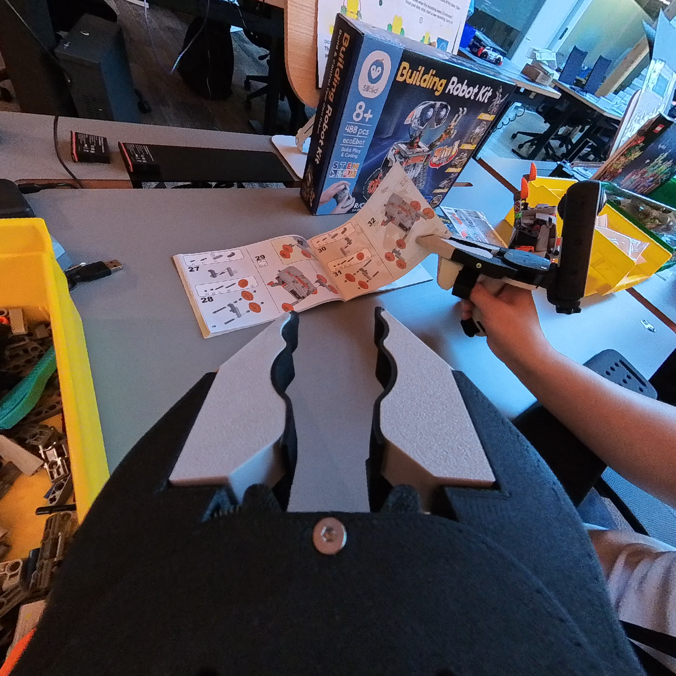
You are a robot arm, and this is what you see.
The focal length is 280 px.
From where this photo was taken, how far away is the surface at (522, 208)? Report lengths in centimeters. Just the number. 40.4
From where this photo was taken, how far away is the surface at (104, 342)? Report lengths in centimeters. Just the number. 26.8
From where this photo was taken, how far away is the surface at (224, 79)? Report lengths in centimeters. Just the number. 206.9
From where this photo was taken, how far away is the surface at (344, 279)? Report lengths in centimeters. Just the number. 40.8
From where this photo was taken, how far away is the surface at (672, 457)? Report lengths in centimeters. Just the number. 31.1
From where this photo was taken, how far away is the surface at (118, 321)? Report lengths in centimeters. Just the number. 28.3
